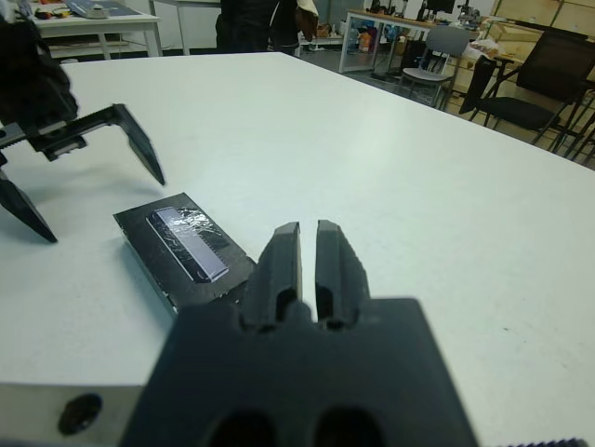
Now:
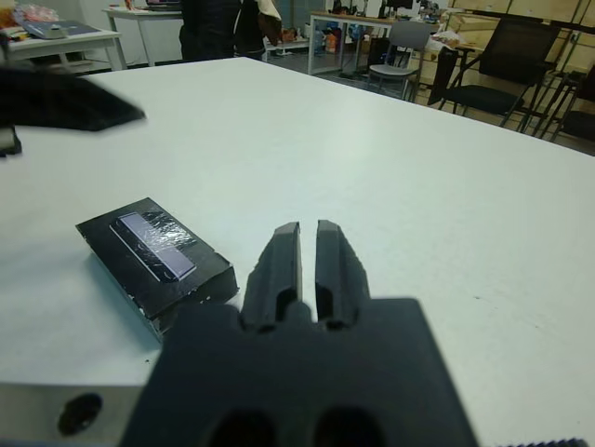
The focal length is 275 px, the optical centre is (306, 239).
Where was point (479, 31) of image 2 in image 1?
[520, 42]
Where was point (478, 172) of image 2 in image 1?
[514, 195]
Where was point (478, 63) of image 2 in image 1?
[516, 75]
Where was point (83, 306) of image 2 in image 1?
[115, 296]
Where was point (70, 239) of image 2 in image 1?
[107, 228]
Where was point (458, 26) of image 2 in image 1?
[499, 35]
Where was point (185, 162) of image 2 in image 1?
[218, 157]
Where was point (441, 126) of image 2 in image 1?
[477, 141]
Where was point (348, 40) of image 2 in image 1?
[383, 40]
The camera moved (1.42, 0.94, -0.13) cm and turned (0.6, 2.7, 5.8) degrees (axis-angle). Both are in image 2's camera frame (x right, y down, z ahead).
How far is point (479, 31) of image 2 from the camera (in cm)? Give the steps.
Same point in image 1: (520, 42)
Lens distortion: small
With the camera's turn undone = (520, 42) rotated by (-0.6, -2.7, -5.8) degrees = (479, 34)
Parallax in y = 34 − 31 = 3 px, too small to triangulate
Estimated depth ≈ 264.1 cm
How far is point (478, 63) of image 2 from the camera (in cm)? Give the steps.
Same point in image 1: (516, 75)
Lens distortion: small
With the camera's turn undone = (516, 75) rotated by (-0.6, -2.7, -5.8) degrees = (478, 65)
Parallax in y = 65 − 63 = 2 px, too small to triangulate
Estimated depth ≈ 235.2 cm
